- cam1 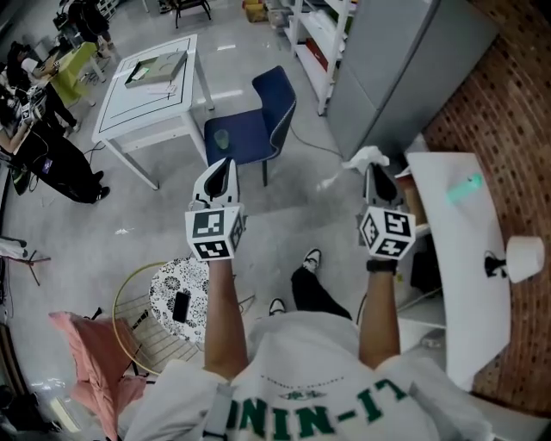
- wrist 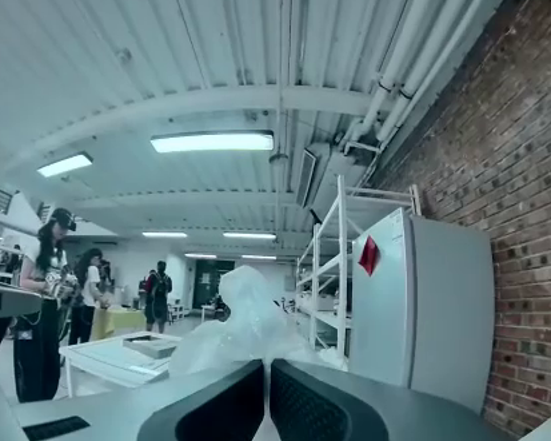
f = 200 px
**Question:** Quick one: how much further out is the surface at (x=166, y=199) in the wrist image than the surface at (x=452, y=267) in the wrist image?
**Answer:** 2.80 m

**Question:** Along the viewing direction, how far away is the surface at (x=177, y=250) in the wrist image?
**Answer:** 4.02 m

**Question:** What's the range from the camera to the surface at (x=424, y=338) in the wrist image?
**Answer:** 0.54 m

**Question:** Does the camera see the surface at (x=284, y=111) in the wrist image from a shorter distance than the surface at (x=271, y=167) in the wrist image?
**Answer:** yep

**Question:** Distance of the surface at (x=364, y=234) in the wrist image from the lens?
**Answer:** 0.98 m

